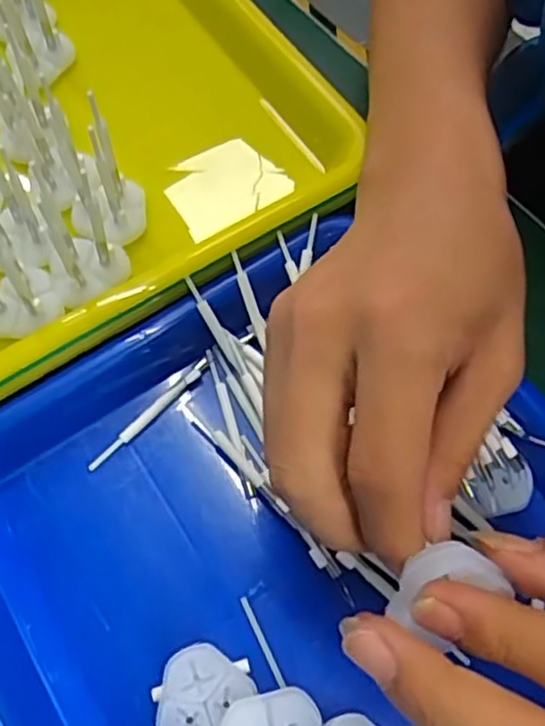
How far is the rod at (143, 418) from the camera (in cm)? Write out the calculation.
Opposite edges: (91, 472), (206, 358)
True span ~ 7.4 cm
Apparent span = sqrt((206 - 91)**2 + (472 - 358)**2) = 162 px
Focal length ~ 690 px
Depth = focal length * true span / apparent span = 690 * 7.4 / 162 = 31.5 cm
